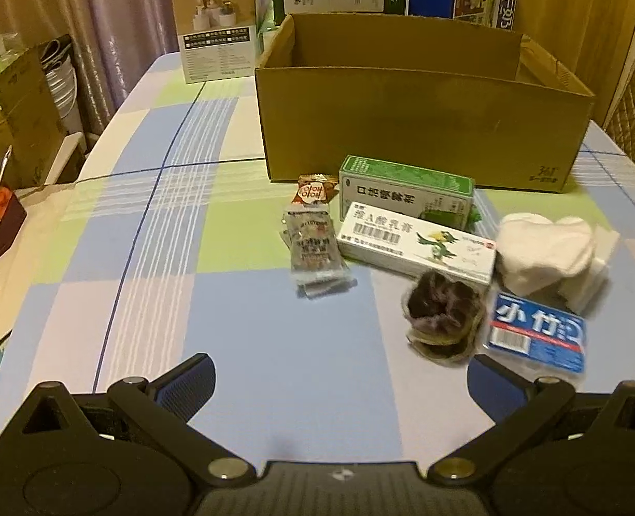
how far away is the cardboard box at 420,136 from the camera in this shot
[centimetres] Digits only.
35.2
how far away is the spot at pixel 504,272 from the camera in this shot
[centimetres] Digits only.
27.5
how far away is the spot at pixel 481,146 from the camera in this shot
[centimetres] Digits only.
35.3
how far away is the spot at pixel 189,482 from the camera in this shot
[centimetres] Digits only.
5.5
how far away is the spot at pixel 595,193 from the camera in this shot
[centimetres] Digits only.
39.0
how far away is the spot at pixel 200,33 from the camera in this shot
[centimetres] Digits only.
53.6
